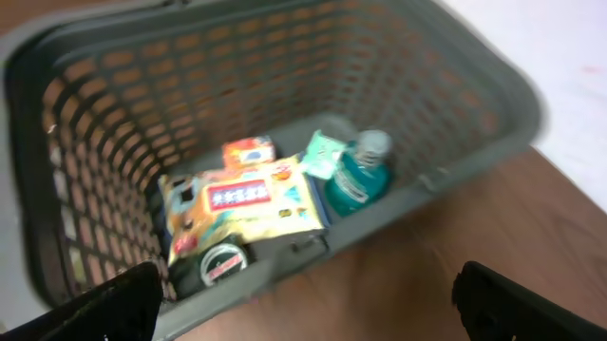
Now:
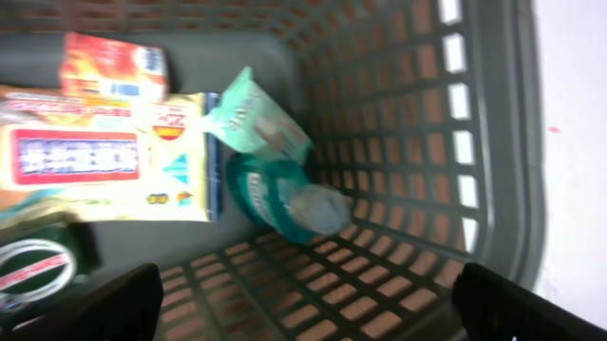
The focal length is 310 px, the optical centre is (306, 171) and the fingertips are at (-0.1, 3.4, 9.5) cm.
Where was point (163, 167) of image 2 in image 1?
[284, 194]
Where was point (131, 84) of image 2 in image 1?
[255, 151]
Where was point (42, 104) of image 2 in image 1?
[217, 173]
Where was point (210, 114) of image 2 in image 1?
[303, 160]
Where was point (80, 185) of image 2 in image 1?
[241, 207]
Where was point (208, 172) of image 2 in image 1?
[312, 194]
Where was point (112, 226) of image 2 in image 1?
[262, 242]
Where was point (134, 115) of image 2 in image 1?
[260, 170]
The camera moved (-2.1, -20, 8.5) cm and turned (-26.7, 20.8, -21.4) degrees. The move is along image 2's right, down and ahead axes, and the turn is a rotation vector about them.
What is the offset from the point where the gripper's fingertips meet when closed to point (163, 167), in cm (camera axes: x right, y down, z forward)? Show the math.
Same point in image 1: (284, 194)
Lens distortion: small
Corrected for the turn = (284, 194) rotated by (26.7, -20.8, 21.4) degrees = (178, 2)
Disparity in y = 2 - 167 = -165 px
Pixels from centre = 2 - 171 = -169 px
Depth = (focal length · move down - pixels from centre · move ahead) / disparity = (310 · (-20) - (-169) · 8.5) / (-165) = (-6200 - (-1436.5)) / (-165) = -4763.5 / (-165) = 28.9 cm
Right of the camera = (x - centre x) · depth / focal length = (163 - 306) · 28.9 / 310 = -13.3 cm
Down from the camera = (y - centre y) · depth / focal length = (167 - 171) · 28.9 / 310 = -0.4 cm
From the fingertips = (right, down, depth) - fingertips = (-13.3, -0.4, 28.9) - (-0.1, 3.4, 9.5) = (-13.2, -3.8, 19.4) cm
Between the fingers? no
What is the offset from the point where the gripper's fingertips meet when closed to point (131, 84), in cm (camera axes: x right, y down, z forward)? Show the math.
Same point in image 1: (255, 151)
Lens distortion: small
Corrected for the turn = (255, 151) rotated by (26.7, -20.8, 21.4) degrees = (153, -76)
Disparity in y = -76 - 84 = -160 px
Pixels from centre = -76 - 171 = -247 px
Depth = (focal length · move down - pixels from centre · move ahead) / disparity = (310 · (-20) - (-247) · 8.5) / (-160) = (-6200 - (-2099.5)) / (-160) = -4100.5 / (-160) = 25.6 cm
Right of the camera ≈ -14.6 cm
Down from the camera ≈ -7.3 cm
From the fingertips = (right, down, depth) - fingertips = (-14.6, -7.3, 25.6) - (-0.1, 3.4, 9.5) = (-14.5, -10.7, 16.1) cm
Between the fingers? no
